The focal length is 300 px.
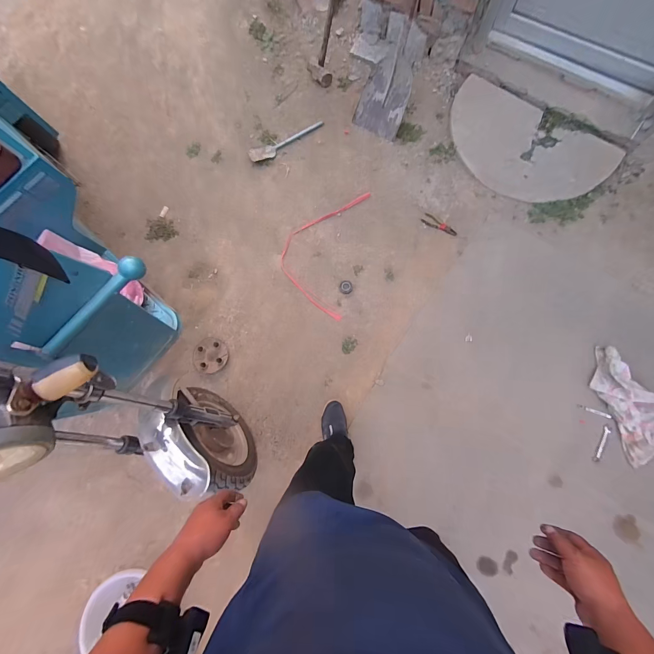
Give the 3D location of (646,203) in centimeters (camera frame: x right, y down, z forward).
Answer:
(148.3, -57.5, 137.8)

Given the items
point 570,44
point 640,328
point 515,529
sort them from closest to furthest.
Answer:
1. point 515,529
2. point 640,328
3. point 570,44

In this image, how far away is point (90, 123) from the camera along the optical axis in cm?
147.7

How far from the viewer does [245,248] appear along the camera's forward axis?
54.38 inches

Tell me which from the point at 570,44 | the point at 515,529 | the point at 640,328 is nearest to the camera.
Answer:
the point at 515,529

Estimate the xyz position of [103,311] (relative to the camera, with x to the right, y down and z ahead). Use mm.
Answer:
(-554, -39, 734)

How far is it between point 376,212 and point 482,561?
1.438 m

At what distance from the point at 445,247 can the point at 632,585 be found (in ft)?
4.720

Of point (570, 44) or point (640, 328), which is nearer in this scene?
point (640, 328)

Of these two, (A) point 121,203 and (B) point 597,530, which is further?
(A) point 121,203

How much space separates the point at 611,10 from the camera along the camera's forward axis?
1.285m

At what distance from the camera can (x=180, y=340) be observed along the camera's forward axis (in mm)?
1284

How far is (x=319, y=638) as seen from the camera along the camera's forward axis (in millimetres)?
235

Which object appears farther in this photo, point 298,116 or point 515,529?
point 298,116

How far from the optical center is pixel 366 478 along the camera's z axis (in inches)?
45.35

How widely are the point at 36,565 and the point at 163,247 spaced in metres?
1.418

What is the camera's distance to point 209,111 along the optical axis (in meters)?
1.475

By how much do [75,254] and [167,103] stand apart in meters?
1.022

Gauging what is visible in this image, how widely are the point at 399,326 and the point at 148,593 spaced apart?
1097 millimetres

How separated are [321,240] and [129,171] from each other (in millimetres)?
1005

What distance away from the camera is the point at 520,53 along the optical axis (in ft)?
4.600

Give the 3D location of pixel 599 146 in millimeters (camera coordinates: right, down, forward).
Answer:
(1240, -821, 1352)

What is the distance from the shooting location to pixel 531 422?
122.6cm
